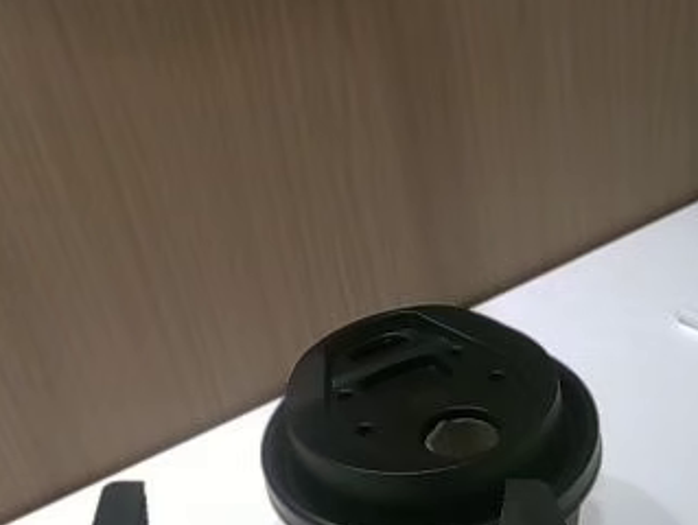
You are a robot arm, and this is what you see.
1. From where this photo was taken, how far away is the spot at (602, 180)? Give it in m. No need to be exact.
0.49 meters
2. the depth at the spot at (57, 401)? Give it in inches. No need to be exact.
15 inches
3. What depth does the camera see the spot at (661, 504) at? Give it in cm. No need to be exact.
29 centimeters
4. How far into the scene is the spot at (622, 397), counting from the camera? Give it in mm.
343 millimeters
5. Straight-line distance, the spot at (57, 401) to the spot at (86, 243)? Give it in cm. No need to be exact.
7 centimeters
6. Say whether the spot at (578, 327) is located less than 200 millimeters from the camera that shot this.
no
